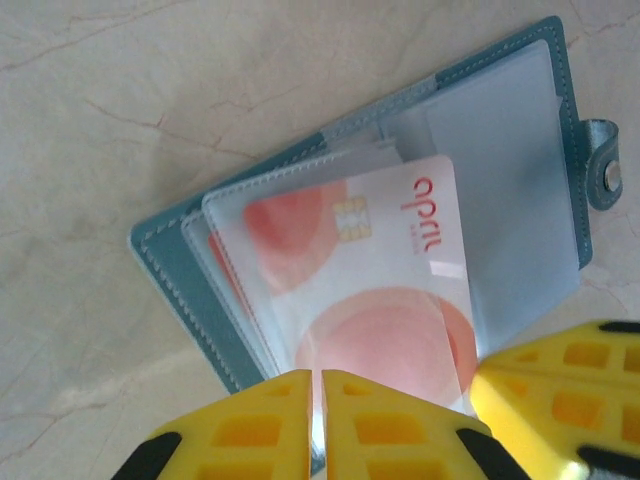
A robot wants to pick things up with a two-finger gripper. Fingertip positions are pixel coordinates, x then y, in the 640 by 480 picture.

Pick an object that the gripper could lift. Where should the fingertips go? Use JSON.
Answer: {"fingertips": [[562, 201], [621, 144]]}

